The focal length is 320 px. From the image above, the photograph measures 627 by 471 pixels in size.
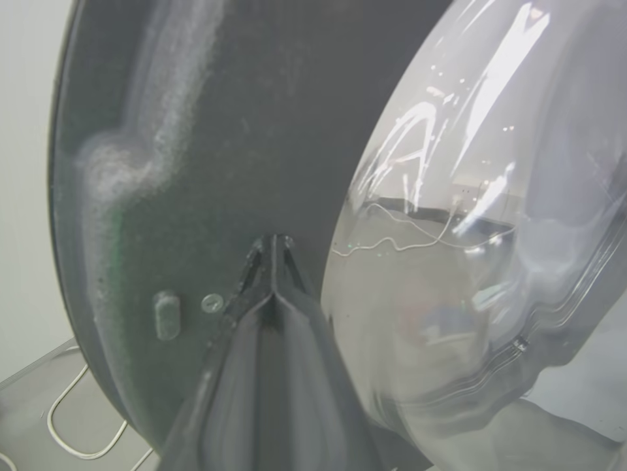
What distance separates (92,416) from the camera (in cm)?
67.5

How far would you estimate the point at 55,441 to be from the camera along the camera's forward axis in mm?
619

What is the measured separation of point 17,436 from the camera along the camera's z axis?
605 mm

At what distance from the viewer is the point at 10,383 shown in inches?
24.15

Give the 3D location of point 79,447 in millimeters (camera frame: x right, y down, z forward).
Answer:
(-493, 450, 618)

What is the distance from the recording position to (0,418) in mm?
618

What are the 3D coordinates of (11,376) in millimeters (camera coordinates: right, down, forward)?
(-652, 309, 611)

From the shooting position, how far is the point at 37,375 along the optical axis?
70.9 cm

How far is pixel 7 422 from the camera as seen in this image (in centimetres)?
61.5

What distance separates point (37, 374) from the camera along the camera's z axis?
71.2 centimetres

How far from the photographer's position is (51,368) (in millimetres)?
732
